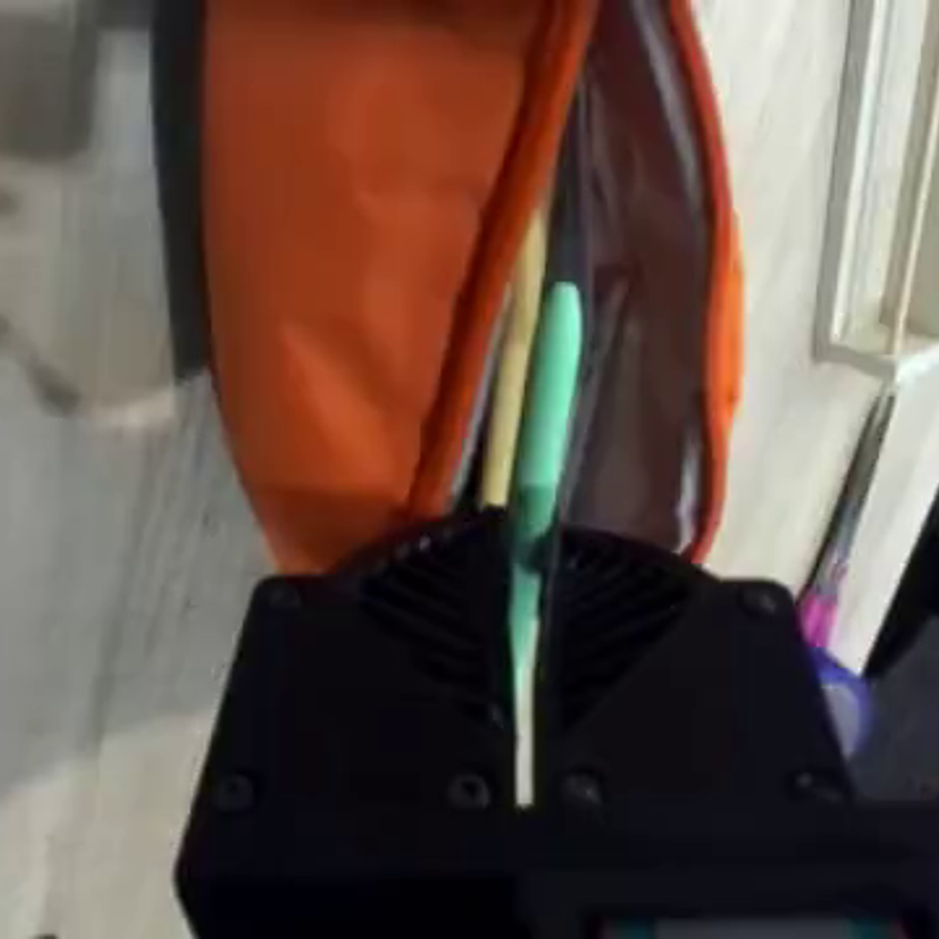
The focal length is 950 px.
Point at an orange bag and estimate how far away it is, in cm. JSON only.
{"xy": [374, 121], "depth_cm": 17.9}
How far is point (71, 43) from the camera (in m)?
0.201
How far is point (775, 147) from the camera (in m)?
0.353
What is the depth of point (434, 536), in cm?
17.8
